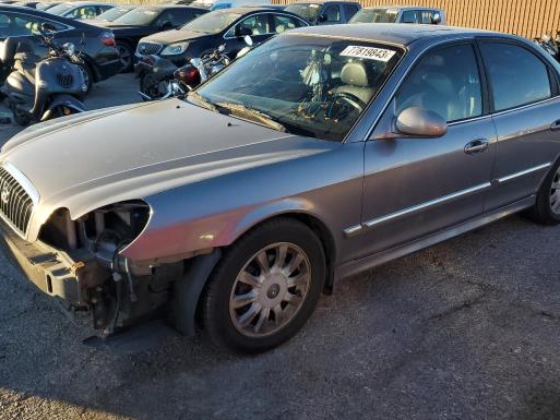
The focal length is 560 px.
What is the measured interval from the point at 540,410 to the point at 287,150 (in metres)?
1.79

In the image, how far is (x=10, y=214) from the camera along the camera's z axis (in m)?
2.99

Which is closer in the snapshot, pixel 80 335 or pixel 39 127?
pixel 80 335

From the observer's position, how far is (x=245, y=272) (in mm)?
2822

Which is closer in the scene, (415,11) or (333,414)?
(333,414)

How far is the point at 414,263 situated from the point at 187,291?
6.76ft

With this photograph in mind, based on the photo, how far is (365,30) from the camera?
154 inches

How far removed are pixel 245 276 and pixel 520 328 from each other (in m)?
1.75

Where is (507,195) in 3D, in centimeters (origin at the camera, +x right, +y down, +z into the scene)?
(171, -11, 419)

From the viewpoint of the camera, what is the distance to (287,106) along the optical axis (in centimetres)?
348

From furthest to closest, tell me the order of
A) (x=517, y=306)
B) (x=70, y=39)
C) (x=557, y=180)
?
(x=70, y=39) → (x=557, y=180) → (x=517, y=306)

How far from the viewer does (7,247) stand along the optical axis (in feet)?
9.53

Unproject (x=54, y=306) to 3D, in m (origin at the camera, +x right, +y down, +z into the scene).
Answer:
(-1.35, 0.57, 3.37)

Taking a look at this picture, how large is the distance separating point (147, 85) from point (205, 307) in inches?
293

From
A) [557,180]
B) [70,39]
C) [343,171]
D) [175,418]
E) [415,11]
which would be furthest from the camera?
[415,11]

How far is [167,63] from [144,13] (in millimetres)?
5047

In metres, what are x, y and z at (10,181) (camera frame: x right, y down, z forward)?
(-1.46, -0.15, 3.05)

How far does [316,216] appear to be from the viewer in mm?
2960

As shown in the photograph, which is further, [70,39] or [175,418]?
[70,39]

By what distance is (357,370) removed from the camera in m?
2.93

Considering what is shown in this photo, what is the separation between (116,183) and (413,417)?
1754mm

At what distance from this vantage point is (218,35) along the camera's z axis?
1048cm

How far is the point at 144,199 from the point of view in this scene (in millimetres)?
2473
